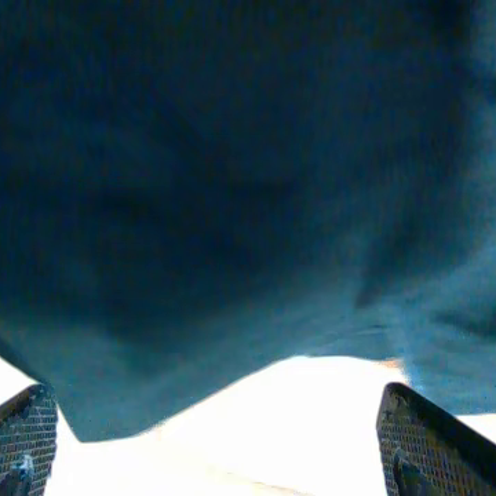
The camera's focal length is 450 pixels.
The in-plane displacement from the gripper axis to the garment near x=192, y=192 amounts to 0.003 m to the left and 0.040 m up.
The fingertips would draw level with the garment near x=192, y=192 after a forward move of 0.024 m.
